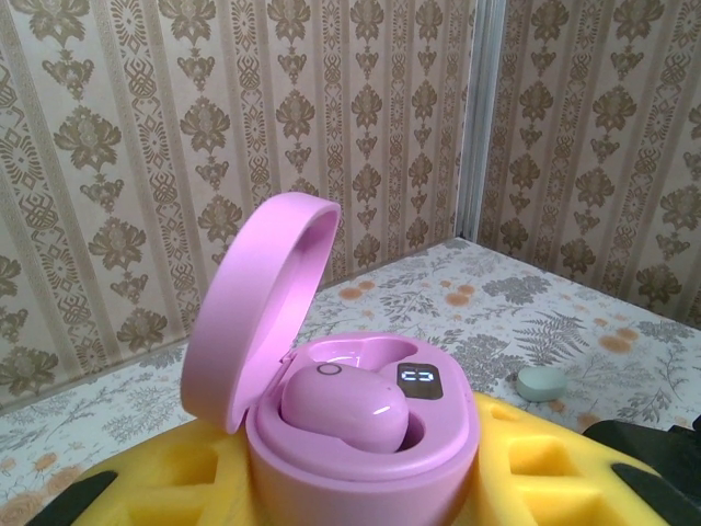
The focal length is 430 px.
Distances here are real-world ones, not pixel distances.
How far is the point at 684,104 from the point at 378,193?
19.46 inches

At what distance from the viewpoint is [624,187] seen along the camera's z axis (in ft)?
2.372

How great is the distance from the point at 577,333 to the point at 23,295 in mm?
750

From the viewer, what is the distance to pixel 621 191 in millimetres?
727

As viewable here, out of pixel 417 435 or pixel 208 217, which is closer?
pixel 417 435

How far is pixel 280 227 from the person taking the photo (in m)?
0.059

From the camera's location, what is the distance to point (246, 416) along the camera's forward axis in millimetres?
71

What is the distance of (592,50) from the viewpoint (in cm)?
70.3

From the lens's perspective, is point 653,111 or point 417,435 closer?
point 417,435

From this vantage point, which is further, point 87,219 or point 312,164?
point 312,164

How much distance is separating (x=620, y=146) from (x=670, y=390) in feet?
1.322

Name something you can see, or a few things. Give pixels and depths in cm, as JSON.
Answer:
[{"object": "case", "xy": [360, 466], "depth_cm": 5.7}]

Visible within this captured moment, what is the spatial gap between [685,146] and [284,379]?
30.99 inches

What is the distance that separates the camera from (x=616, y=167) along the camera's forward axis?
0.724 meters

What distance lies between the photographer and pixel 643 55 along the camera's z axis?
0.651 metres

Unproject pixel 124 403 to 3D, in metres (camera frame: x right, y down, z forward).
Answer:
(-0.281, 0.171, 0.518)

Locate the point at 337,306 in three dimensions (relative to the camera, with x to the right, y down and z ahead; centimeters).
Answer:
(-2.7, 7.1, 71.1)

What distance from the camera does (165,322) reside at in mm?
639
